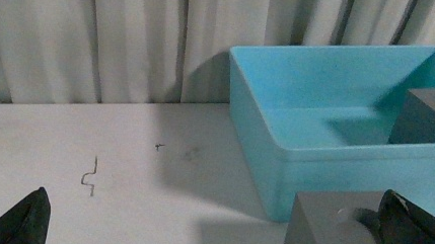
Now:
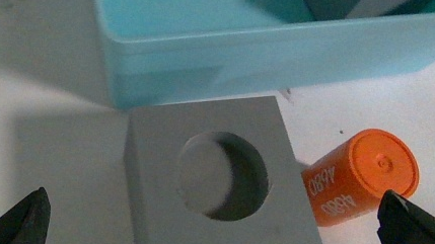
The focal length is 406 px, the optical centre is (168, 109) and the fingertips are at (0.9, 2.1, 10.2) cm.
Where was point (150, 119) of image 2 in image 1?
[311, 198]
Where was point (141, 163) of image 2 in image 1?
[310, 220]
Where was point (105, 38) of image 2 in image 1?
[277, 149]
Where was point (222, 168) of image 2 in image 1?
[367, 237]
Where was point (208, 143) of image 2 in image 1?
[354, 221]
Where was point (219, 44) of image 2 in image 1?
[352, 157]
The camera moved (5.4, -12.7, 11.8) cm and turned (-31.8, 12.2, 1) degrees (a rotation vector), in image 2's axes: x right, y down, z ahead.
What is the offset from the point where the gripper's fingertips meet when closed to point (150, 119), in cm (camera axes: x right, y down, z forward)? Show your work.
Same point in image 1: (311, 198)
Lens distortion: small
With the camera's turn undone = (311, 198) rotated by (31.8, -12.2, -1) degrees = (220, -36)
Shift in y = -36 - 119 = -155 px
Pixels from centre = -36 - 109 = -145 px
Depth = (focal length × move down - pixels from centre × move ahead) / shift = (406 × (-12.7) - (-145) × 11.8) / (-155) = (-5156.2 - (-1711)) / (-155) = -3445.2 / (-155) = 22.2 cm
Right of the camera = (x - centre x) × depth / focal length = (150 - 168) × 22.2 / 406 = -1.0 cm
Down from the camera = (y - centre y) × depth / focal length = (119 - 109) × 22.2 / 406 = 0.5 cm
Offset = (right, down, depth) - fingertips = (-1.0, 0.5, 22.2) - (0.9, 2.1, 10.2) = (-1.9, -1.6, 12.0) cm
Between the fingers? no
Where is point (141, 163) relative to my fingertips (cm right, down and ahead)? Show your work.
Same point in image 1: (310, 220)
Lens distortion: small
With the camera's turn undone = (310, 220) rotated by (31.8, -12.2, -1) degrees = (217, -14)
Shift in y = -14 - 163 = -177 px
Pixels from centre = -14 - 109 = -123 px
Depth = (focal length × move down - pixels from centre × move ahead) / shift = (406 × (-12.7) - (-123) × 11.8) / (-177) = (-5156.2 - (-1451.4)) / (-177) = -3704.8 / (-177) = 20.9 cm
Right of the camera = (x - centre x) × depth / focal length = (141 - 168) × 20.9 / 406 = -1.4 cm
Down from the camera = (y - centre y) × depth / focal length = (163 - 109) × 20.9 / 406 = 2.8 cm
Offset = (right, down, depth) - fingertips = (-1.4, 2.8, 20.9) - (0.9, 2.1, 10.2) = (-2.3, 0.7, 10.7) cm
Between the fingers? no
